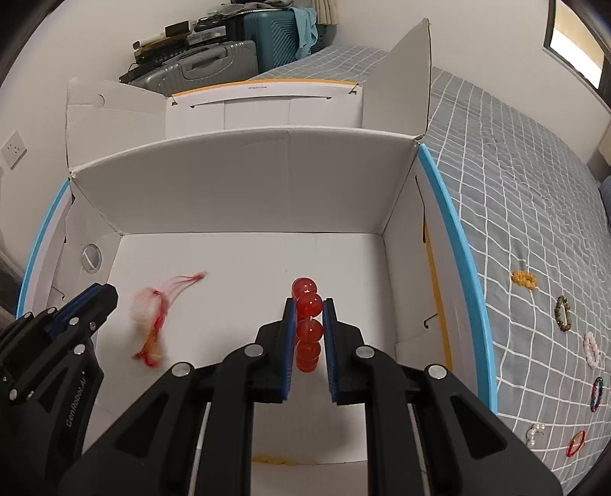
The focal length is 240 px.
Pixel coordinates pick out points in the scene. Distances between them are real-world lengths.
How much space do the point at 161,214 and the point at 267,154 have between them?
0.139m

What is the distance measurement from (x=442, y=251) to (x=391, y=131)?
5.55 inches

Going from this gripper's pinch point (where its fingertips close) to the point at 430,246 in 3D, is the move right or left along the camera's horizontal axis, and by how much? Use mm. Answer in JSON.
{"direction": "right", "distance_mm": 72}

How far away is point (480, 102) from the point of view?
59.3 centimetres

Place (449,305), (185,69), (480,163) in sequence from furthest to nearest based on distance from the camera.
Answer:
(185,69), (480,163), (449,305)

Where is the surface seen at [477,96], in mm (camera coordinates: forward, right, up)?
(610, 653, 601)

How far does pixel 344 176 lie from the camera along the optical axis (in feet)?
0.573

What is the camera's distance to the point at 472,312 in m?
0.088

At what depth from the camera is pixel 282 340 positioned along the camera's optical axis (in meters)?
0.082

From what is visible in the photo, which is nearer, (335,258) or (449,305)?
(449,305)

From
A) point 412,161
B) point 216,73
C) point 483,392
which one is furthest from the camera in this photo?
point 216,73

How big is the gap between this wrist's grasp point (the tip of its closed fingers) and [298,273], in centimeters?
9.1

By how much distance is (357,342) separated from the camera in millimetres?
84

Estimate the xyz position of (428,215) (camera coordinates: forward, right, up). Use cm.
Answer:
(13.6, 7.4, 2.1)

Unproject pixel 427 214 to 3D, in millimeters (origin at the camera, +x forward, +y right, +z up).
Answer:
(137, 74, 22)

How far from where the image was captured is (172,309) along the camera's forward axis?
193mm

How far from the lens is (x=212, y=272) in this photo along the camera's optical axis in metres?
0.215

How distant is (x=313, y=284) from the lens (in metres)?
0.128

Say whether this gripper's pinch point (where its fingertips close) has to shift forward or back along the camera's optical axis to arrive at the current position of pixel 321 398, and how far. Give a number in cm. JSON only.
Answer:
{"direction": "forward", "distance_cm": 3.2}

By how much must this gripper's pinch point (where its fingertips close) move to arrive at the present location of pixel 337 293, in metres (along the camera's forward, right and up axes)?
(0.080, 0.021, -0.004)

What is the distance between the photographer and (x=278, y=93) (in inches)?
12.37

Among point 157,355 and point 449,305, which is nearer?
point 449,305

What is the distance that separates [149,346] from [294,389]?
14.4 cm

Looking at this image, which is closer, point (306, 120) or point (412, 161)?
point (412, 161)

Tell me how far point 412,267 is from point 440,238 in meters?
0.045

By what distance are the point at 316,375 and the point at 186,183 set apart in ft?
0.630

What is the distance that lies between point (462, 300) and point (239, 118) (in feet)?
1.255
